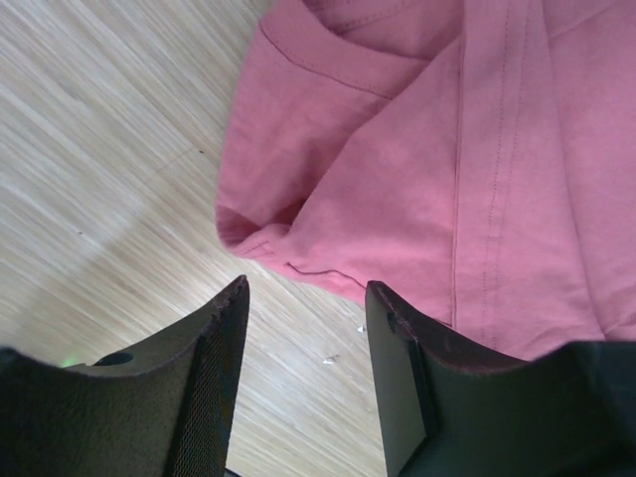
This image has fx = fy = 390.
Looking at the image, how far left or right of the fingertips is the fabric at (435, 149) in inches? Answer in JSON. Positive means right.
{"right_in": 2.3}
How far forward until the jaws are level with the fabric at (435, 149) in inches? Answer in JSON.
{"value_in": 2.6}
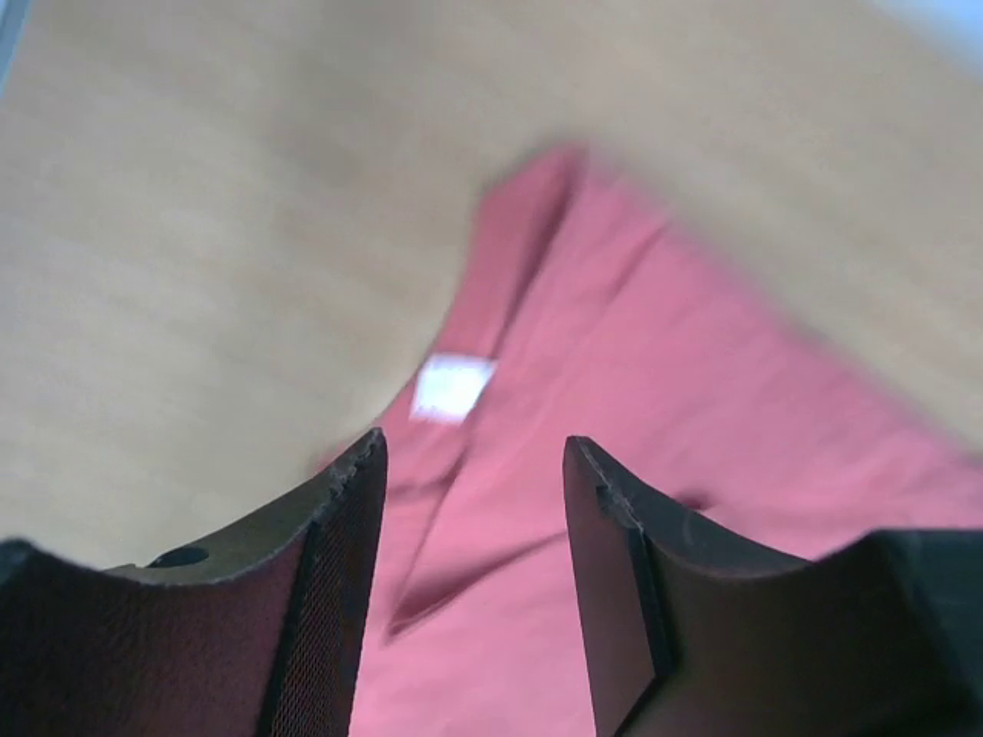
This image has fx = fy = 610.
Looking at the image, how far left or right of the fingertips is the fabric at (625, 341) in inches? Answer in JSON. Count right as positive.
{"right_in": 2.7}
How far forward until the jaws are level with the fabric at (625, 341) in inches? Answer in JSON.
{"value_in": 4.7}
